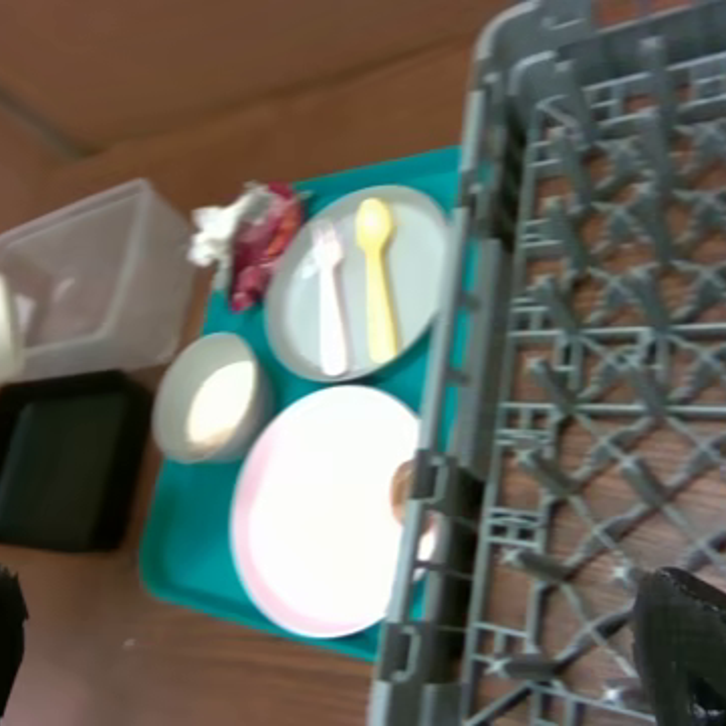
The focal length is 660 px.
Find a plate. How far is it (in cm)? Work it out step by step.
Pixel: (317, 527)
Endpoints: (298, 632), (339, 388)
Size in pixels = √((339 - 298)² + (632 - 388)²) = 247 px
Actual size ≈ 18.6 cm
Distance from the camera = focal length · actual size / size in pixels = 660 · 18.6 / 247 = 49.7 cm
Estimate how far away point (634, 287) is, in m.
0.384
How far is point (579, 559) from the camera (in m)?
0.383
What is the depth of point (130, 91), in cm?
85.9
